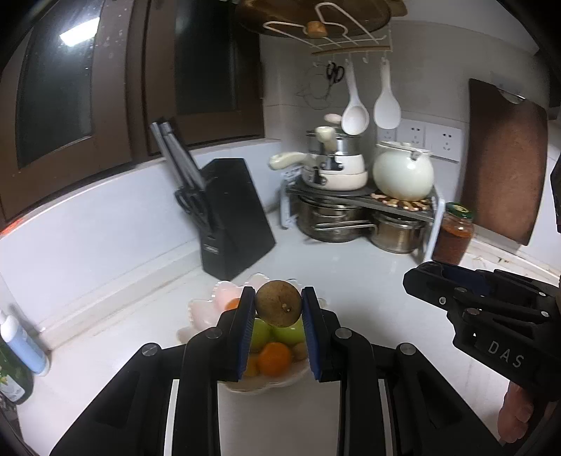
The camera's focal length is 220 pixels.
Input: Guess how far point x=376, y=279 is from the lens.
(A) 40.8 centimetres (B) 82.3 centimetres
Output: A
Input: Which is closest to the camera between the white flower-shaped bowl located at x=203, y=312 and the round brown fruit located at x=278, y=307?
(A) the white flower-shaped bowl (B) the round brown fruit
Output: B
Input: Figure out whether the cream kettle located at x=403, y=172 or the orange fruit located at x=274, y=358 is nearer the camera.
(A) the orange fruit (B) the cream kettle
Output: A
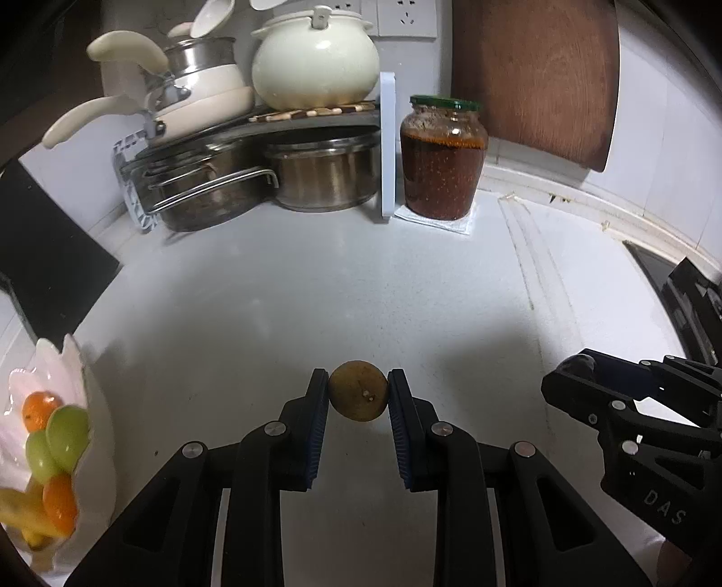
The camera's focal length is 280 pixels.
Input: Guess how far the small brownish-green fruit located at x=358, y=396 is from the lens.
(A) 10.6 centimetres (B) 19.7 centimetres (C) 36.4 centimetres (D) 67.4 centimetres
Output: A
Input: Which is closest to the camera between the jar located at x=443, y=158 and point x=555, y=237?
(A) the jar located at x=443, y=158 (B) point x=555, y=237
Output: A
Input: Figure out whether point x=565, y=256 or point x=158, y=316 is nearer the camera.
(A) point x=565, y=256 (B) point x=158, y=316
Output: B
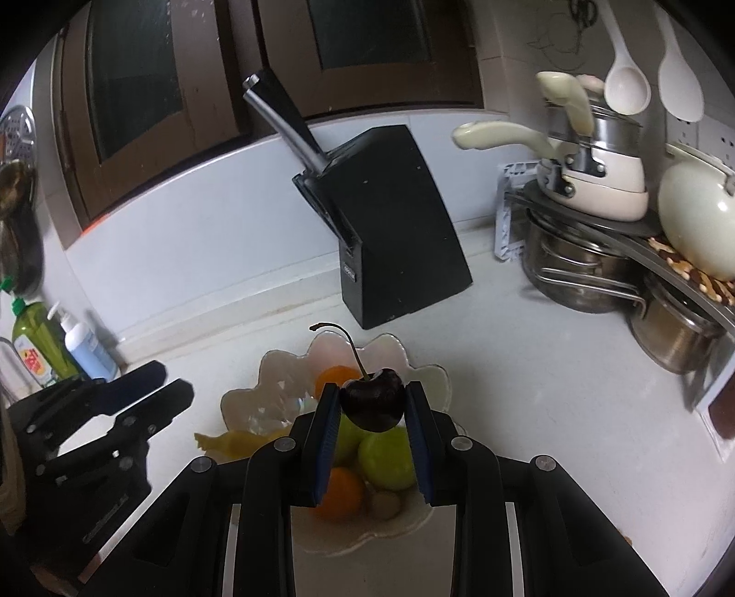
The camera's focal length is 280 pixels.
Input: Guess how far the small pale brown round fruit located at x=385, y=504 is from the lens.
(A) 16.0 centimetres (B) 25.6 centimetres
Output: A
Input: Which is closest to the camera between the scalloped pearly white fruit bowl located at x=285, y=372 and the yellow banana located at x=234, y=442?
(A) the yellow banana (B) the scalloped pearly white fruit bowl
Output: A
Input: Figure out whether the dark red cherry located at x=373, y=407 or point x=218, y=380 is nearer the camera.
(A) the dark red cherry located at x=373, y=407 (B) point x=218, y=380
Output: A
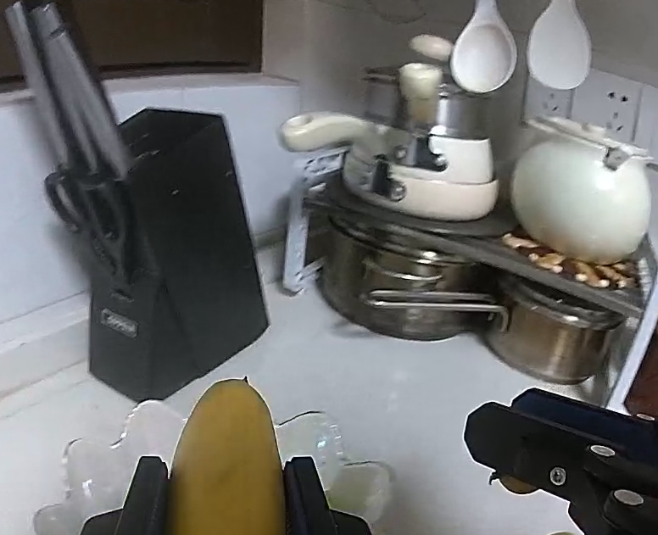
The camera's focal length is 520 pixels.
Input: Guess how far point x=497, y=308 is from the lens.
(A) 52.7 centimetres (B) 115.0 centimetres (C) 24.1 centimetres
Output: A
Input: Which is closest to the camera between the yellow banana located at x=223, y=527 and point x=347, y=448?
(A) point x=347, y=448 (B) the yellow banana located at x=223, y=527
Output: B
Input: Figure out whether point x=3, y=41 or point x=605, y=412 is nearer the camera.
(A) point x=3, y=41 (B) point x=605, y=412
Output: B
